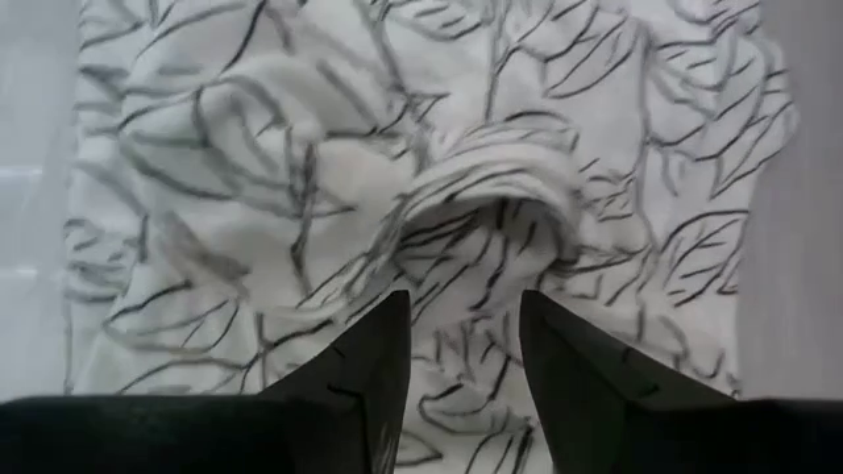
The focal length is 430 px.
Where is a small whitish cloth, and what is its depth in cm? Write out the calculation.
Pixel: (464, 150)
Endpoints: (66, 237), (742, 237)
Apparent size = 742 - 66 = 676 px
Real size: about 23.9 cm
Depth = focal length * real size / apparent size = 430 * 23.9 / 676 = 15.2 cm
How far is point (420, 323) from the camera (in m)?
0.142
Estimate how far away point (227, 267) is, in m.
0.144
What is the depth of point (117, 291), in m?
0.142
